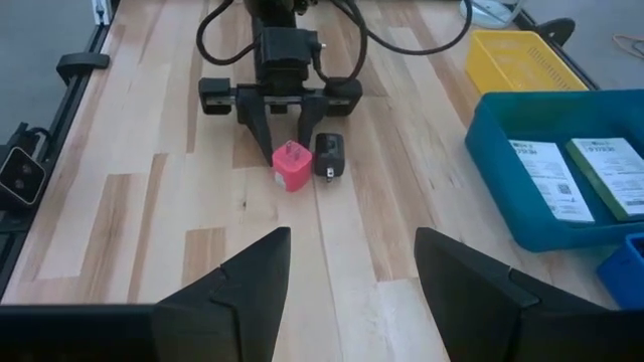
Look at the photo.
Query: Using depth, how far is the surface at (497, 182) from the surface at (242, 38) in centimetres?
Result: The surface at (497, 182) and the surface at (242, 38) sit about 42.8 centimetres from each other.
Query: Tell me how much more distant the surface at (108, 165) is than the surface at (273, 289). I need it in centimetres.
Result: Along the viewing axis, the surface at (108, 165) lies beyond the surface at (273, 289) by 27.3 centimetres.
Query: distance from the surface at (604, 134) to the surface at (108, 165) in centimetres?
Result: The actual distance between the surface at (604, 134) and the surface at (108, 165) is close to 65.3 centimetres.
